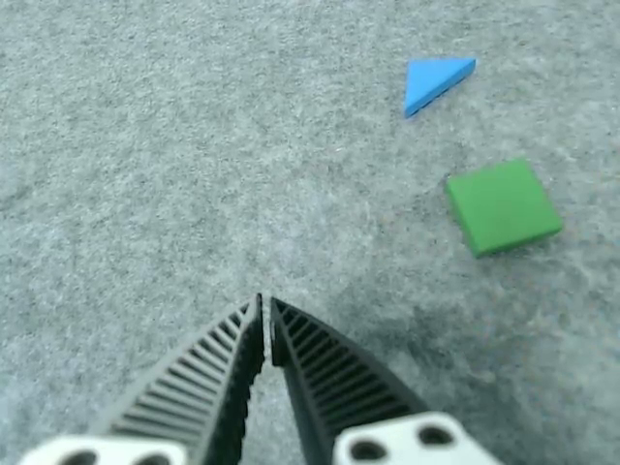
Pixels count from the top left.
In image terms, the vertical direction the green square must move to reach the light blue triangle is up.
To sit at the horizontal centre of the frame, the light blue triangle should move left.
